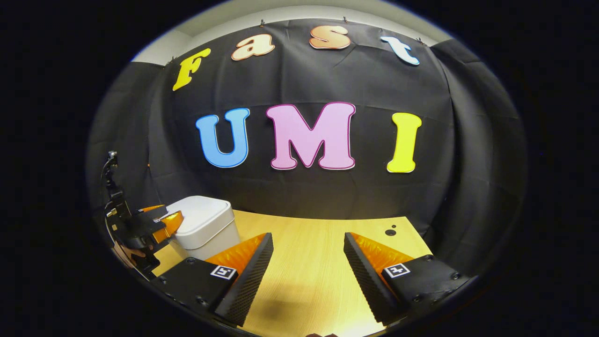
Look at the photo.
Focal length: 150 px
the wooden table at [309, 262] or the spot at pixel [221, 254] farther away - the wooden table at [309, 262]
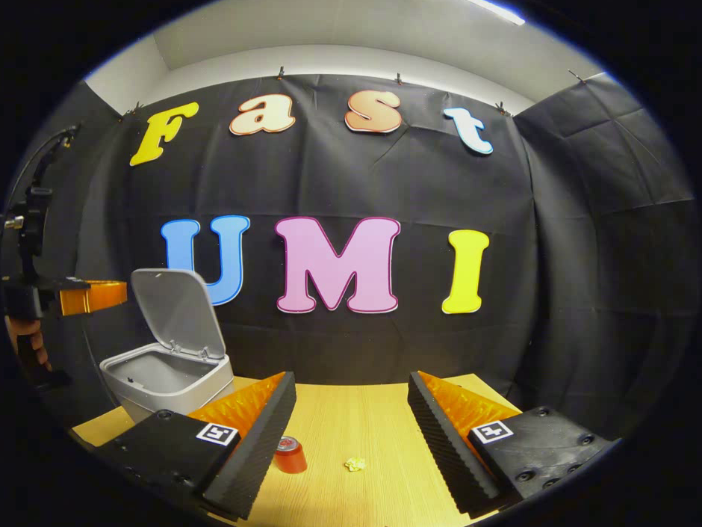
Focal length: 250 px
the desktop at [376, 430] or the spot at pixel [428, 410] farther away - the desktop at [376, 430]
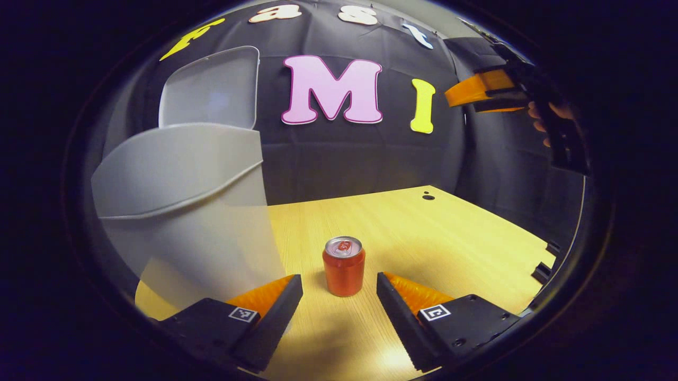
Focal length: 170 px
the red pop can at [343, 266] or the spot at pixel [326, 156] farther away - the spot at pixel [326, 156]
